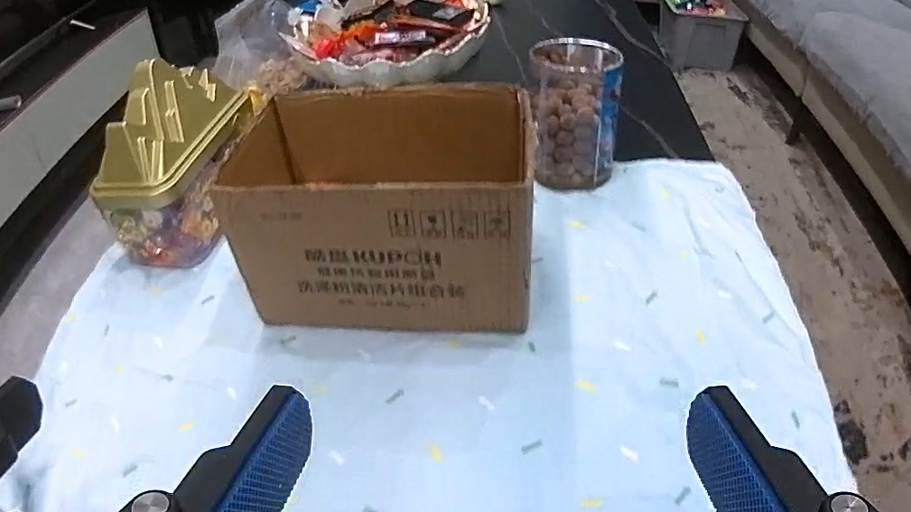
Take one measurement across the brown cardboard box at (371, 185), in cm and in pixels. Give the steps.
Real size ≈ 20.4 cm
Edges: (370, 327), (373, 91)
Size in pixels = √((373 − 370)² + (327 − 91)²) = 236 px
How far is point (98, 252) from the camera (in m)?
1.17
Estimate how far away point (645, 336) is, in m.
0.45
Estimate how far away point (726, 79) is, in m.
1.73
